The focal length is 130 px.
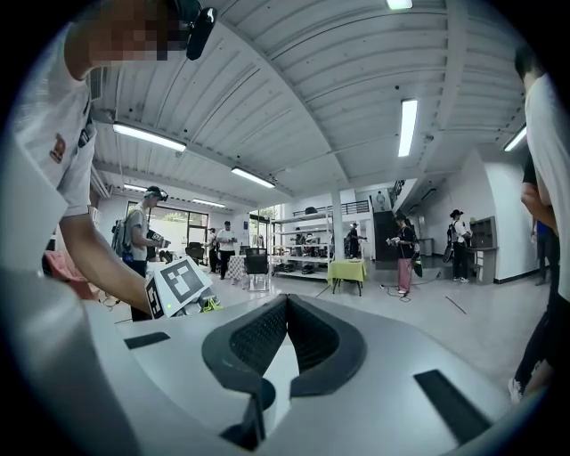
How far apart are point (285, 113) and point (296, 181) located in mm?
2202

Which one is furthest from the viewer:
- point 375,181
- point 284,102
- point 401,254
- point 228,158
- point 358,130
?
point 375,181

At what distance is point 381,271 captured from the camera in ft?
11.51

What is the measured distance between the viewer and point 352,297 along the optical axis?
2223 mm

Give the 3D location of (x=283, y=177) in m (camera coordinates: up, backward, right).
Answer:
(1.343, -3.523, -0.088)

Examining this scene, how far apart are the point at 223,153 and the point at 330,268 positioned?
3.22 meters

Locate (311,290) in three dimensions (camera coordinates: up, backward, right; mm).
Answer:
(-1401, -2771, 535)

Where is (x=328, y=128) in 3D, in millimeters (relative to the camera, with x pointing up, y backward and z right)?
(1588, -1837, 665)

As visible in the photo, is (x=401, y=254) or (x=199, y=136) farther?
(x=401, y=254)

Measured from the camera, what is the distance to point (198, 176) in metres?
3.07

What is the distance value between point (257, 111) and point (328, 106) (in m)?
0.98

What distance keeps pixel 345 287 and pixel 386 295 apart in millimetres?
941

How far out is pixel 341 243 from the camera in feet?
11.90

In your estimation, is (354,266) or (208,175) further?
(208,175)

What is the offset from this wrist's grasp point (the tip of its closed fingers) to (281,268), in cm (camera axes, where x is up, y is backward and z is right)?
(-122.5, -393.0, -14.8)

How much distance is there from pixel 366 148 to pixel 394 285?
298.1 cm

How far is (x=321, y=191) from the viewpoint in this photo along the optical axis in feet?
12.94

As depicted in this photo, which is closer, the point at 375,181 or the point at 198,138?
the point at 198,138

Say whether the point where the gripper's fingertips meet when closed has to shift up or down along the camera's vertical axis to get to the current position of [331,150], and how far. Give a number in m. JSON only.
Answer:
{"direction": "up", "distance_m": 1.418}

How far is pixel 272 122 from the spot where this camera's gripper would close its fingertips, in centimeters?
232.2

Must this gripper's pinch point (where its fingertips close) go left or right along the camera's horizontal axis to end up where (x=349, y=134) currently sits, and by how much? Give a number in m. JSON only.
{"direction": "right", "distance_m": 1.079}

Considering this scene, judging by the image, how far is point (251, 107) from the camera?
4.746ft

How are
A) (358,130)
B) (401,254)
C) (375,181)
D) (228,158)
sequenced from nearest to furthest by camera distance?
(358,130) < (401,254) < (228,158) < (375,181)

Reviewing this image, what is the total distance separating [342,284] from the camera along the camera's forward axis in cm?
298.4

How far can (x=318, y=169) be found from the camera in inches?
122.19

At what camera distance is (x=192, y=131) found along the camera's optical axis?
167.5cm

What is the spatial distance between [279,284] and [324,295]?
1205mm
